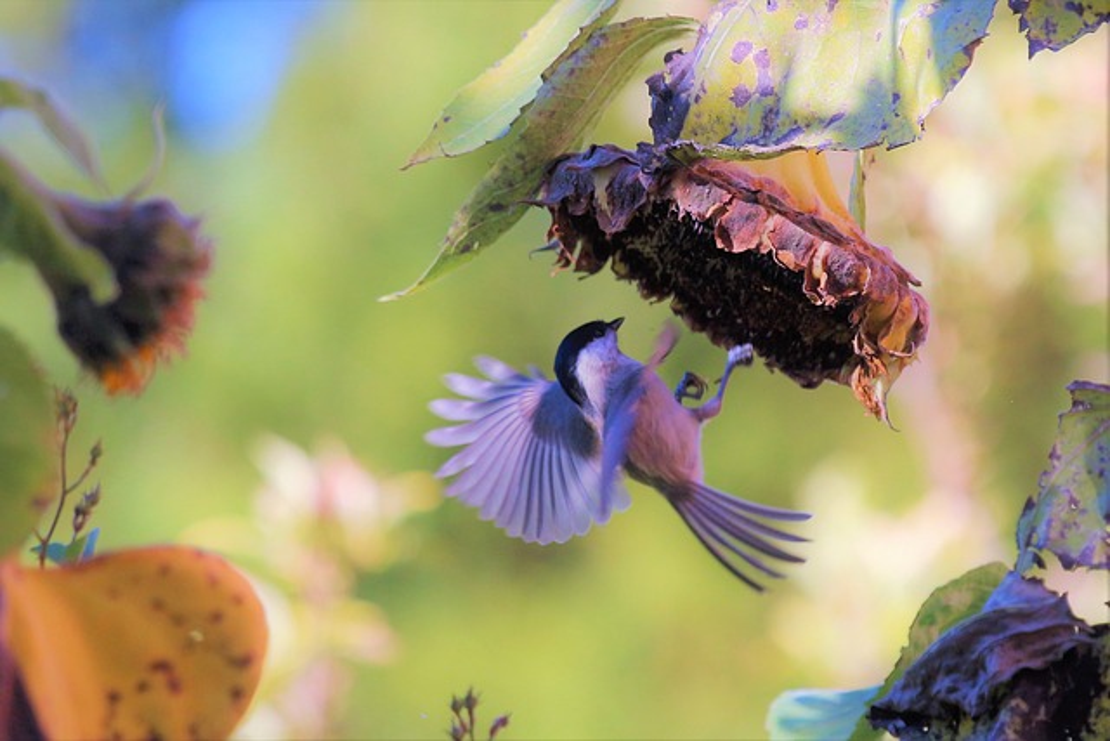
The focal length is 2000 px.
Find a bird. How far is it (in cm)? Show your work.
Position in the image: (595, 443)
Edges: (432, 401), (807, 516)
Apparent size = √((807 − 432)² + (516 − 401)²) = 392 px
Real size ≈ 15.1 cm
Distance from the camera = focal length × real size / apparent size = 2000 × 15.1 / 392 = 77.0 cm
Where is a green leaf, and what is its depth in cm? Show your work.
Position in the image: (548, 136)
Edges: (392, 299), (652, 18)
Apparent size = √((652 − 392)² + (299 − 18)²) = 383 px
Real size ≈ 12.0 cm
Distance from the camera = focal length × real size / apparent size = 2000 × 12.0 / 383 = 62.7 cm
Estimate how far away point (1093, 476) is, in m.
0.597
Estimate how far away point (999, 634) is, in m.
0.588
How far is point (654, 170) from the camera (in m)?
0.597
